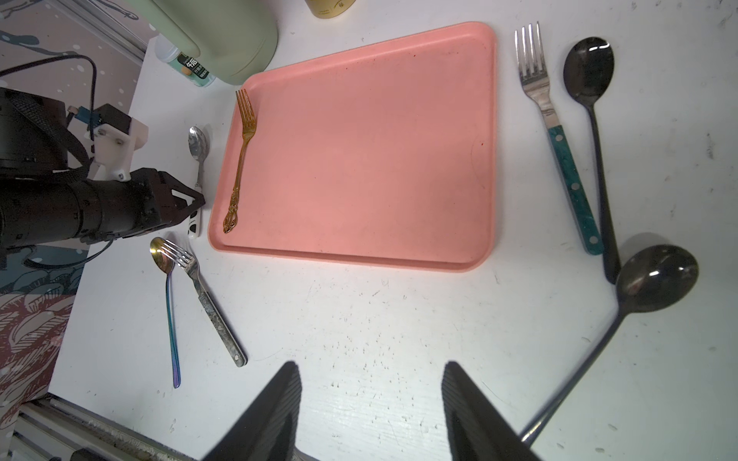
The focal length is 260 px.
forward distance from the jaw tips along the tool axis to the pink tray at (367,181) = 24.2 centimetres
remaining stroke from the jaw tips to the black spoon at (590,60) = 21.9 centimetres
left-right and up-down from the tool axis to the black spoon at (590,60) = right 20.3 centimetres, up 11.1 centimetres
